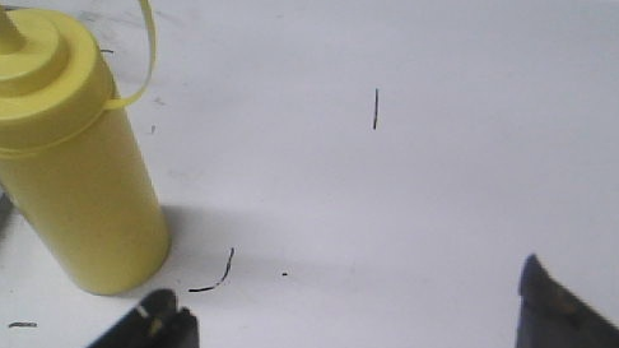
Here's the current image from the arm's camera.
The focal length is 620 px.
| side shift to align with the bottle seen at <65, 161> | 11.4cm to the left |
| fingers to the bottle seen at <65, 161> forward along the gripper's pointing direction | 14.2cm |
